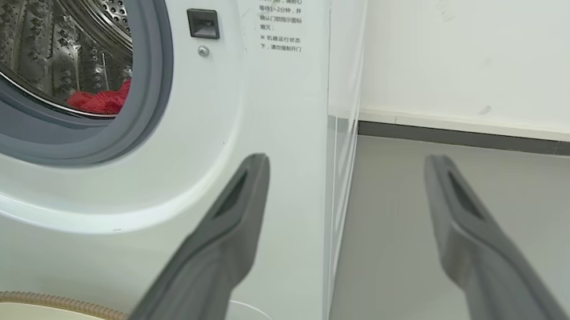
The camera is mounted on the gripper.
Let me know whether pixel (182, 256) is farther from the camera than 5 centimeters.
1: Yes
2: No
1
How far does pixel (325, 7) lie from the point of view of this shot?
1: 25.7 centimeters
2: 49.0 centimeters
1
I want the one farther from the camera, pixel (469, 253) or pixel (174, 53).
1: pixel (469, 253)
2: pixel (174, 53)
2
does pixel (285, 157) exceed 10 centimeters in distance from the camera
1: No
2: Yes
2
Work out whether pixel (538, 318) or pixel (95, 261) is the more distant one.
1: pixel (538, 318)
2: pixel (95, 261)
2
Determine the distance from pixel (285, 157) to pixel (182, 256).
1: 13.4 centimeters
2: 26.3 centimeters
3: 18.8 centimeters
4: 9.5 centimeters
2
